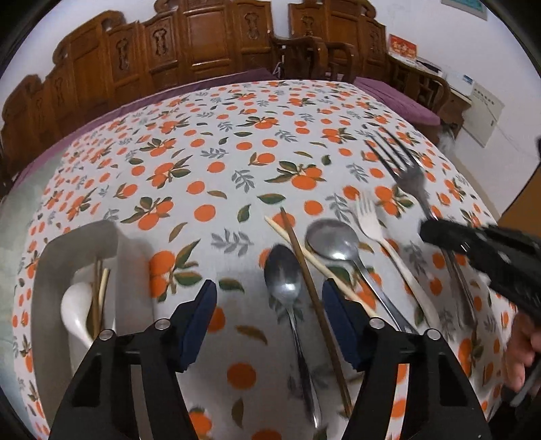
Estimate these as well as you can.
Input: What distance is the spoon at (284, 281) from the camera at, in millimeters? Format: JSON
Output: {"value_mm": 148}
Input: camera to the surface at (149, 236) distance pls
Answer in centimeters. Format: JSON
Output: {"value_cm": 18.2}
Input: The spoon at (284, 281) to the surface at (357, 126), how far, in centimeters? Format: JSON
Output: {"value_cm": 31.1}
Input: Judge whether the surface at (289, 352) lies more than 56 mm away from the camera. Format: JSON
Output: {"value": true}
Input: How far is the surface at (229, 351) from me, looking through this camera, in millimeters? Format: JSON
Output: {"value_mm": 130}
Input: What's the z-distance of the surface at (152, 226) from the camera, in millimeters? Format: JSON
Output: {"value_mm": 188}
